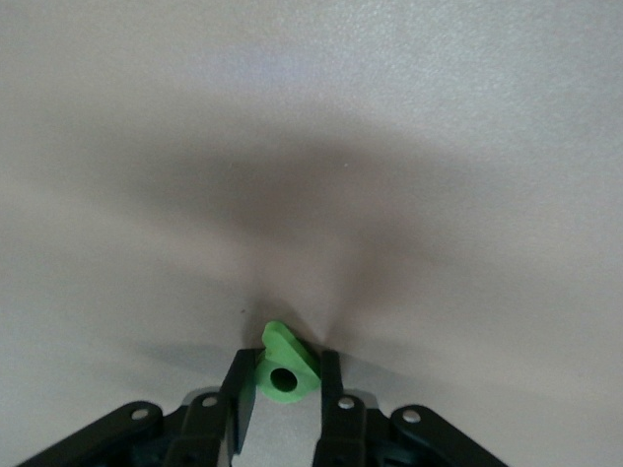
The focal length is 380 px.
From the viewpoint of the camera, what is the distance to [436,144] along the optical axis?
0.417ft

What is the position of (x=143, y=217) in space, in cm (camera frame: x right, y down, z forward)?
(-6.3, -0.6, 14.4)

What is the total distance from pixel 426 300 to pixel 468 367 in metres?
0.035

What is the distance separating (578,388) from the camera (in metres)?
0.150

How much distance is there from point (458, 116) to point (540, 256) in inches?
2.32

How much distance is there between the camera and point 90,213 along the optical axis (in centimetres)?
14.5

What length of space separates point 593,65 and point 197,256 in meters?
0.148

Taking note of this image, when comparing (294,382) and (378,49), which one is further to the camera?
(294,382)

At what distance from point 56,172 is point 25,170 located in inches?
0.49

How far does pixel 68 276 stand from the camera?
0.507 ft

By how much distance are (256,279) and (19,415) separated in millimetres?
139

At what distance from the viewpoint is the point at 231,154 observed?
0.134 m

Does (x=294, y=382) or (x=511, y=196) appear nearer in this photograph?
(x=511, y=196)

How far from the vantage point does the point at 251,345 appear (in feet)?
0.515

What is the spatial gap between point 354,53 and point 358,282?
7.9 centimetres

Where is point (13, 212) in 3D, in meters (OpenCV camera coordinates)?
(-0.116, -0.008, 0.148)

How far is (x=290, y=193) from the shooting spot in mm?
137

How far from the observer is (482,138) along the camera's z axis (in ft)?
0.411

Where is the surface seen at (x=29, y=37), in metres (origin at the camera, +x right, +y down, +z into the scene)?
(-0.094, -0.065, 0.128)

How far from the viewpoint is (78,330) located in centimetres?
16.2

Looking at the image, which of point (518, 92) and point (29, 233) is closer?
point (518, 92)
